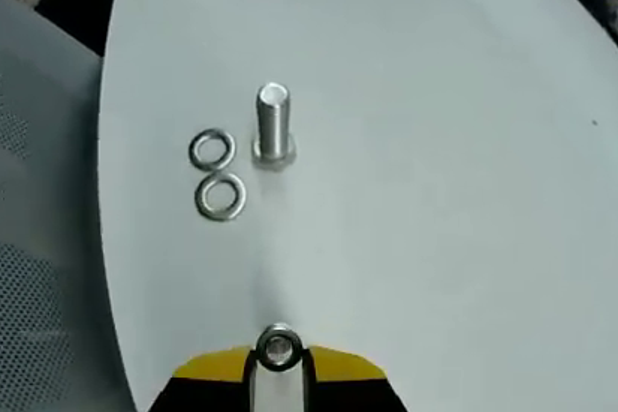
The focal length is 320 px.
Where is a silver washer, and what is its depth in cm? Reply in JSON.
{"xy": [219, 179], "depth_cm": 22.5}
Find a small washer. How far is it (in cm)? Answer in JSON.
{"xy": [216, 134], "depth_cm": 23.8}
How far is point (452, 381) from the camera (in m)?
0.171
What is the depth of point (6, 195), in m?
0.171
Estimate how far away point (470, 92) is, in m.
0.256
